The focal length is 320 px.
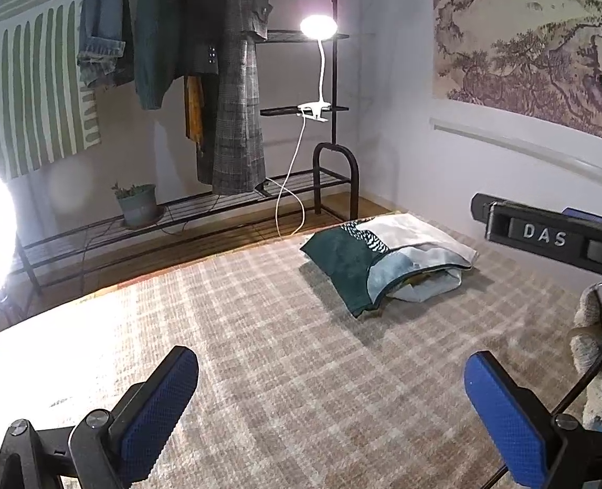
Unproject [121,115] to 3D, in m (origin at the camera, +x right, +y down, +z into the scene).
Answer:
(-0.768, -0.549, 1.141)

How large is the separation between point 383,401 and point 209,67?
32.72 inches

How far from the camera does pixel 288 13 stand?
3.939 ft

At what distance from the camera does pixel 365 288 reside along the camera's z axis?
466mm

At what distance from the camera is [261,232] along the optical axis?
1431mm

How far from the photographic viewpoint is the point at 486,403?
77mm

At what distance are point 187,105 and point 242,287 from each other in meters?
0.741

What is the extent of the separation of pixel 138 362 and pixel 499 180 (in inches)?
47.25

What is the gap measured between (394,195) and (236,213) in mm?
788

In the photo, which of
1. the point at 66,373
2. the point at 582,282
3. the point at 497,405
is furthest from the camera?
the point at 582,282

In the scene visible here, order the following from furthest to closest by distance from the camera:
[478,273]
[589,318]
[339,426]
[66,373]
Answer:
[478,273], [66,373], [339,426], [589,318]

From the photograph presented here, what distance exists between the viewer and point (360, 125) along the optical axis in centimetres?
164.4

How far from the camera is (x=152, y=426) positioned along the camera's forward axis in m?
0.071

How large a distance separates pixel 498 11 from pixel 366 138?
984mm

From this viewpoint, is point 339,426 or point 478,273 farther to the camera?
point 478,273

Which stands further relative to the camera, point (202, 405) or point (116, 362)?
point (116, 362)

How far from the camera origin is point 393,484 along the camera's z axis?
0.749ft

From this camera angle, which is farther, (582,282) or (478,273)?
(582,282)

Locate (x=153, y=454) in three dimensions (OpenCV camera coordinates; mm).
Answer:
(-42, 57, 68)

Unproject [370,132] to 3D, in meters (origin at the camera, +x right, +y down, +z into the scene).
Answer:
(0.355, -0.588, 1.588)

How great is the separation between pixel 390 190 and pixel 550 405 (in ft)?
4.643

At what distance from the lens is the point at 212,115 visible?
0.898m

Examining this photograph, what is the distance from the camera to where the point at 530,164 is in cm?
86.2
